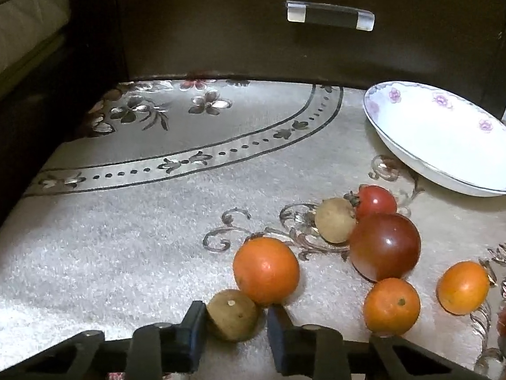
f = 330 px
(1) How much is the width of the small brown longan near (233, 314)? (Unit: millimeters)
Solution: 27 mm.
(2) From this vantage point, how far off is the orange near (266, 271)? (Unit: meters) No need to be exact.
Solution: 0.15 m.
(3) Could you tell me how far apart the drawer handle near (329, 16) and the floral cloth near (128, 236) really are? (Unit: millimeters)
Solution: 274 mm.
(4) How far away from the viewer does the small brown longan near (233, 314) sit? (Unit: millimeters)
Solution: 146 mm.
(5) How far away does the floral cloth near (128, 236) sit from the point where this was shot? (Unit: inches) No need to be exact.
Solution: 8 in.
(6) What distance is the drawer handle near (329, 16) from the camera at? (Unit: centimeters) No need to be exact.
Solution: 26 cm.
